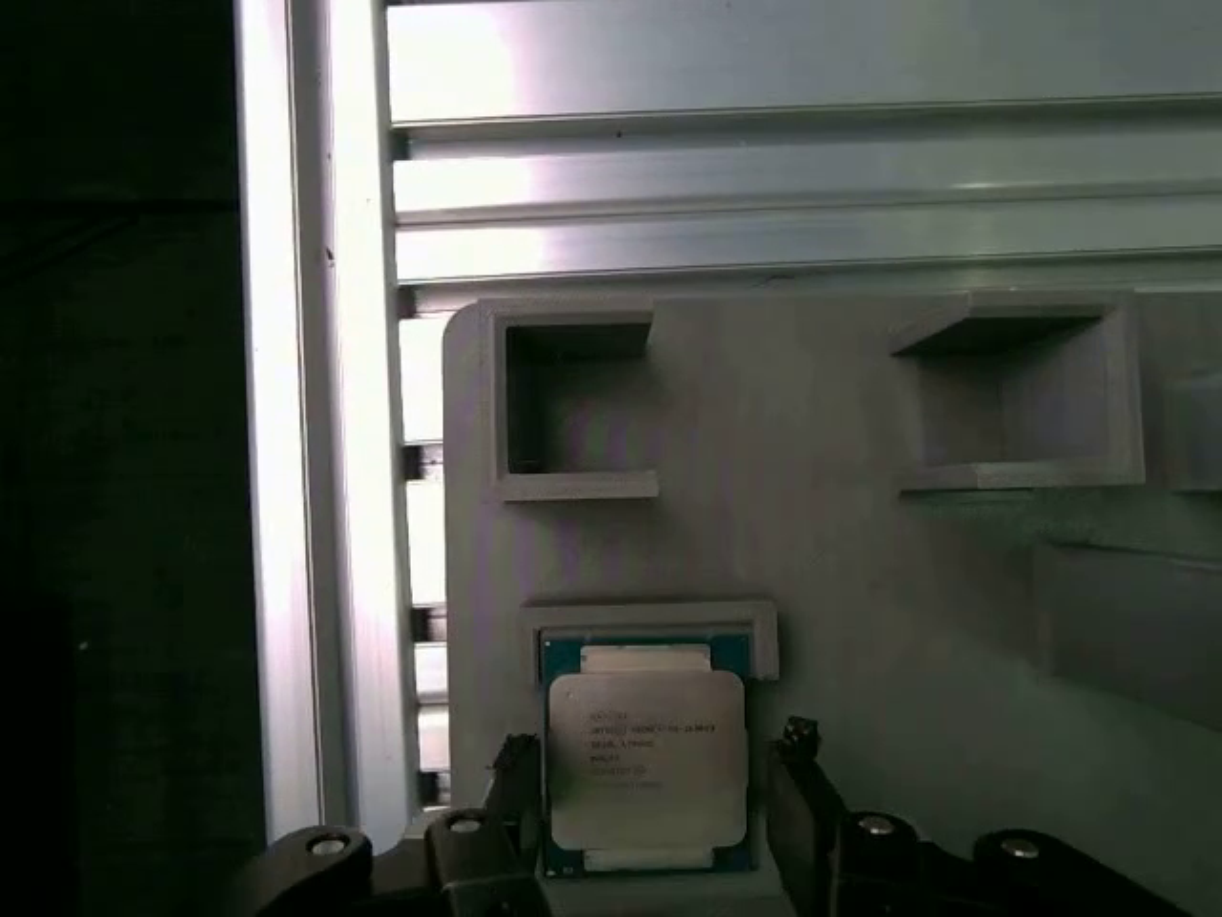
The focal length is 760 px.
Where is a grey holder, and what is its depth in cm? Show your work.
Position in the image: (1028, 396)
Opposite edges: (918, 393), (1138, 386)
Apparent span = sqrt((1138 - 918)**2 + (393 - 386)**2) = 220 px
Actual span ~ 4.7 cm
Distance from the camera = focal length * actual span / apparent span = 760 * 4.7 / 220 = 16.2 cm
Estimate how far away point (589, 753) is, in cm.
16.3
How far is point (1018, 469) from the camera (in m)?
0.143
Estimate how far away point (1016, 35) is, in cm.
19.2
